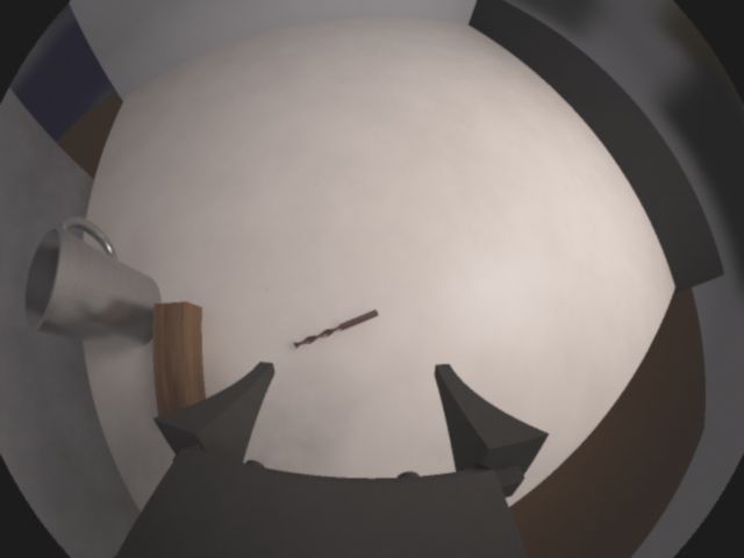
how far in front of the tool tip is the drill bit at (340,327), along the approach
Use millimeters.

60mm forward.

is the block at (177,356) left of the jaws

Yes

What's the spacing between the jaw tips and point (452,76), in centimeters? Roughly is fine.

Looks like 41cm.

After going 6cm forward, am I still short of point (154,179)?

Yes

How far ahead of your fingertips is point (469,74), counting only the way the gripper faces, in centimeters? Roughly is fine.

Something like 27cm.

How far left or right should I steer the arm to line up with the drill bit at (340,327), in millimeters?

My estimate is 13mm left.

